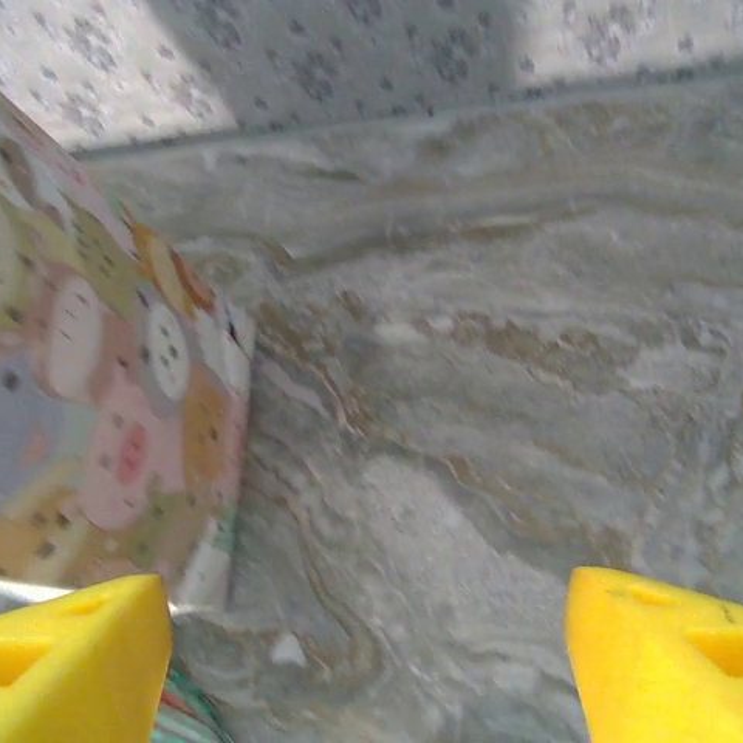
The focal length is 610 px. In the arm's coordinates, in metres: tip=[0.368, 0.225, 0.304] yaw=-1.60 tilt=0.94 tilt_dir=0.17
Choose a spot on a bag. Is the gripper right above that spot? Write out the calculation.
Bag: pixel (96, 387)
Spot straight below the gripper: (499, 654)
Offset right in the picture ≈ -0.137 m
Offset up in the picture ≈ 0.096 m
Picture right, in the arm's axes = (cos(yaw), sin(yaw)) = (cos(-1.60), sin(-1.60)) = (-0.029, -1.000)
Picture up, in the arm's axes = (-sin(yaw), cos(yaw)) = (1.000, -0.029)
Move = offset right · picture right + offset up · picture up = -0.137 · (-0.029, -1.000) + 0.096 · (1.000, -0.029) = (0.100, 0.134) m
New position = tip + move = (0.368, 0.225) + (0.100, 0.134) = (0.468, 0.359) m
Length of the move = √(0.100² + 0.134²) = 0.167 m
Lined up (within 0.02 m)? 0.167 ≥ 0.02, so no
